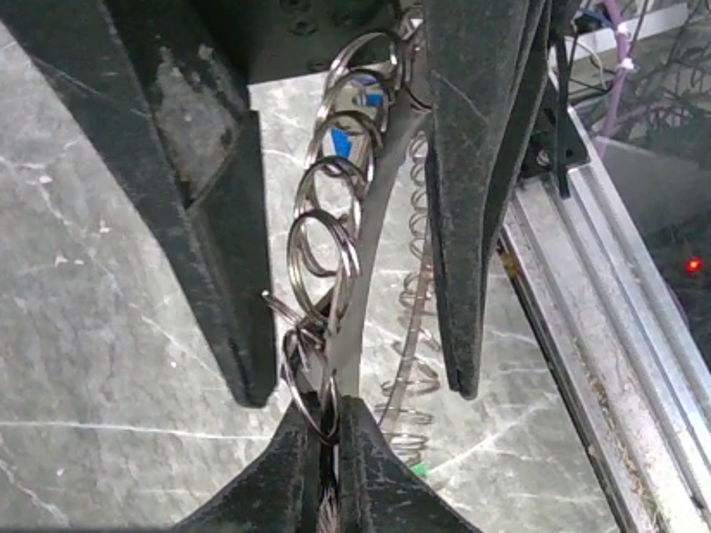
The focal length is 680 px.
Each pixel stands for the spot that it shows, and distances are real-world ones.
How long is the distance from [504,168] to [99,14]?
7.1 centimetres

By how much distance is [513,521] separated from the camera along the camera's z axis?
42.5cm

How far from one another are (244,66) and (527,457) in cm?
36.7

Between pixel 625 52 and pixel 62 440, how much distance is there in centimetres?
51.9

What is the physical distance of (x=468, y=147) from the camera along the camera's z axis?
0.107 m

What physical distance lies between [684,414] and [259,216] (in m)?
0.401

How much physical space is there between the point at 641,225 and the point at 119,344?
394mm

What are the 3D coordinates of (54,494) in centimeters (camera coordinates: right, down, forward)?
(-21.0, 15.8, 45.1)

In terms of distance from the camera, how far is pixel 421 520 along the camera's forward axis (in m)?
0.080

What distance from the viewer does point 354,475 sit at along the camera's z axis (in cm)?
9.7

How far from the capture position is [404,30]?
136mm

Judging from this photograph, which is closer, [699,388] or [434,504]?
[434,504]

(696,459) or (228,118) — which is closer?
(228,118)

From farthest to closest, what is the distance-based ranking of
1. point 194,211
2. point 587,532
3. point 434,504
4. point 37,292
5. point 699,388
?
1. point 37,292
2. point 699,388
3. point 587,532
4. point 194,211
5. point 434,504

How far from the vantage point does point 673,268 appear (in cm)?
48.7

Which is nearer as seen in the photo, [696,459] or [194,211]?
[194,211]

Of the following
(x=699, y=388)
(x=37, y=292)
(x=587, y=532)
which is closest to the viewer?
(x=587, y=532)

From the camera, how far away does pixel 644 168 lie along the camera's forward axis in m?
0.523

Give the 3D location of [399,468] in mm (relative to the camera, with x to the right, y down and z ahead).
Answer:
(7, 31, 100)

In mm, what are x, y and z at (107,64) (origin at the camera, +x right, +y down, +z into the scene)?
(-38, -31, 105)

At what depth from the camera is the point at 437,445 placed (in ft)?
1.469

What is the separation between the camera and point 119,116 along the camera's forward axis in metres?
0.110

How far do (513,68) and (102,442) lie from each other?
44.2cm
